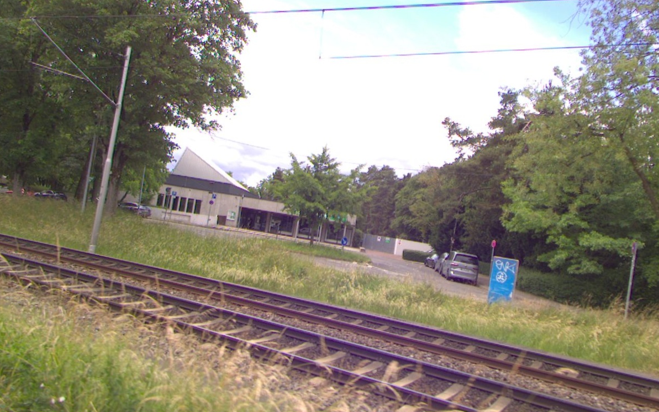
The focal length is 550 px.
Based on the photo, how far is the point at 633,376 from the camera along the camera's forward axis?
9.09 meters

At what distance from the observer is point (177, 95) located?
83.6 feet

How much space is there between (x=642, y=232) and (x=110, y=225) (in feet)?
94.8

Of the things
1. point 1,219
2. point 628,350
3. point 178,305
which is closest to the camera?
point 178,305

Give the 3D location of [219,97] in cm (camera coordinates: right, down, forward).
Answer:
(-505, -478, 2558)

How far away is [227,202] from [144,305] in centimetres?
6425

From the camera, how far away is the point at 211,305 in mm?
11229

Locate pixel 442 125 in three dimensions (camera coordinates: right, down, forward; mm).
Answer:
(8958, -6141, 42813)

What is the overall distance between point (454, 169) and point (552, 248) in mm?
9025

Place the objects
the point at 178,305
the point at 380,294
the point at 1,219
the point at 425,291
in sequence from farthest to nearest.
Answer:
1. the point at 1,219
2. the point at 425,291
3. the point at 380,294
4. the point at 178,305

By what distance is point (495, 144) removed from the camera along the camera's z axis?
39.5 m

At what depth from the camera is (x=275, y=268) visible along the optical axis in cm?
2007

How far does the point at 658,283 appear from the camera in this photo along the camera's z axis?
25.8m

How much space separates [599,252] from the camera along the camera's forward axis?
29.5m

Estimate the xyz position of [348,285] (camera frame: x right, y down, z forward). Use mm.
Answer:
(614, 2421, 17120)

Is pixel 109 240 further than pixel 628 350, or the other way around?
pixel 109 240

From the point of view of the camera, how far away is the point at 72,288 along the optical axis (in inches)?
458

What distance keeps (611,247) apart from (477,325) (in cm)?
1449

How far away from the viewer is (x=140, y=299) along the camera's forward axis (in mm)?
11132

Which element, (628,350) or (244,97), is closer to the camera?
(628,350)

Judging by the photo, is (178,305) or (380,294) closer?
(178,305)

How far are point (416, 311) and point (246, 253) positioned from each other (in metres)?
8.89

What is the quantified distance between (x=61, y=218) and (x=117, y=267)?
510 inches
